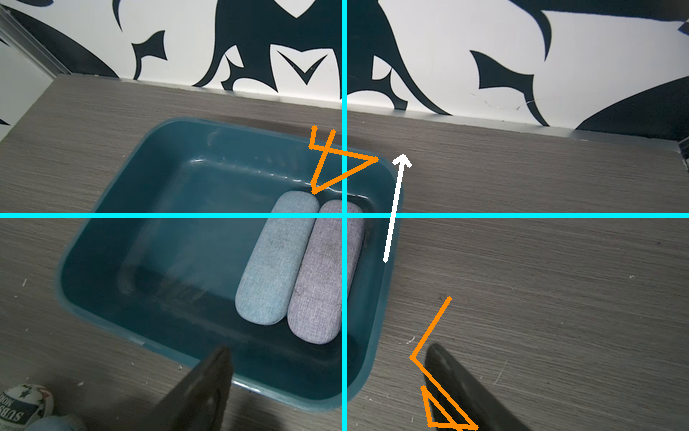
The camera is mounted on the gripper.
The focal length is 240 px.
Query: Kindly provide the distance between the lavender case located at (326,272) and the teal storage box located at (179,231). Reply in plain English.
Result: 22.6 cm or so.
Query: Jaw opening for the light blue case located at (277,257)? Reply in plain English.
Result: The light blue case located at (277,257): about 6.0 cm.
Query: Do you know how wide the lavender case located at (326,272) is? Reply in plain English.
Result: Approximately 5.9 cm.
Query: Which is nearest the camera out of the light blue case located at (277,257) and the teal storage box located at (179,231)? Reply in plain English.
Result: the light blue case
